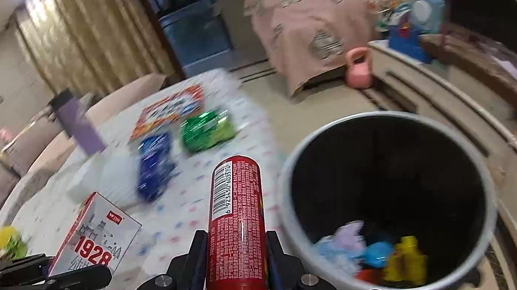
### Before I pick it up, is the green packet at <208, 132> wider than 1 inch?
Yes.

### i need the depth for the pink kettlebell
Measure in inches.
45.0 inches.

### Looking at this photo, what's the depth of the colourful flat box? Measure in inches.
17.5 inches.

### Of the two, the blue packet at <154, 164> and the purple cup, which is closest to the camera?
The blue packet.

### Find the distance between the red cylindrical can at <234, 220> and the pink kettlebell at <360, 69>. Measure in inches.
57.8 inches.

